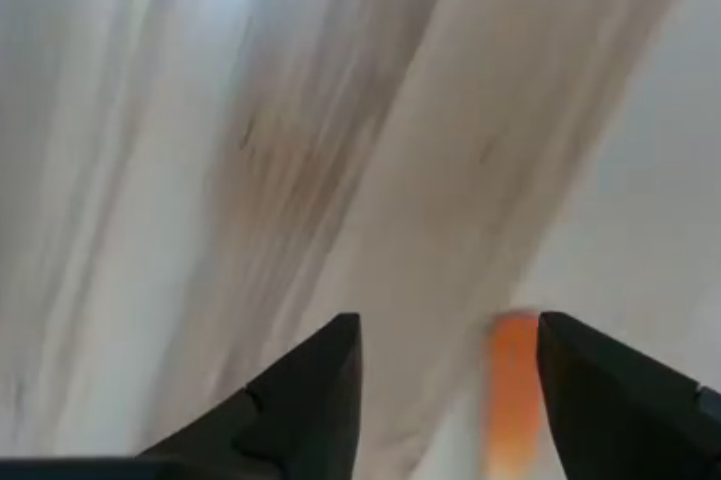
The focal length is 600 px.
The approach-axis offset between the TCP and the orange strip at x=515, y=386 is 3.7 cm.
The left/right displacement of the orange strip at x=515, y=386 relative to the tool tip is 2.1 cm to the right.
